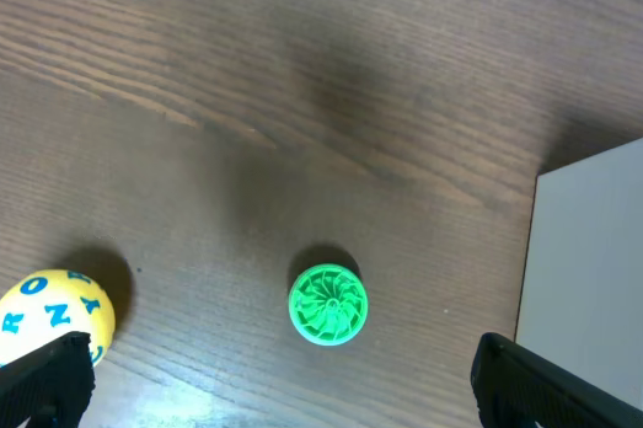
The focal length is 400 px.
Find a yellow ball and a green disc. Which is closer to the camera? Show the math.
Yellow ball: at (57, 304), depth ≈ 21.6 cm
Green disc: at (327, 300), depth ≈ 25.6 cm
Comparison: 21.6 < 25.6
Closer: yellow ball
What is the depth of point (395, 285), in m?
0.288
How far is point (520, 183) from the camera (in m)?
0.307
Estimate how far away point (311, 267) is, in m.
0.286
